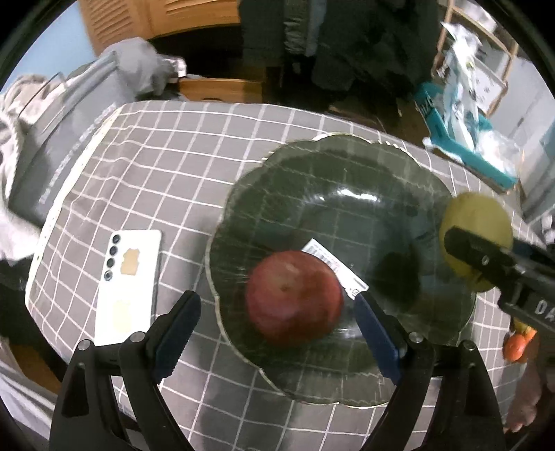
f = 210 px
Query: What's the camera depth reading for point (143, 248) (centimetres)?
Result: The depth is 19 centimetres.
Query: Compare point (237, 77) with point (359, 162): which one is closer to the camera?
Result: Point (359, 162).
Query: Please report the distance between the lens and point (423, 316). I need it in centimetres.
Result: I'd say 17 centimetres.
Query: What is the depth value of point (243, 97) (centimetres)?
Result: 60 centimetres.
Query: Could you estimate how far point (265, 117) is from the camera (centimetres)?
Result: 25 centimetres or so.
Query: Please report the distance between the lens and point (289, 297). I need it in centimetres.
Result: Its depth is about 13 centimetres.
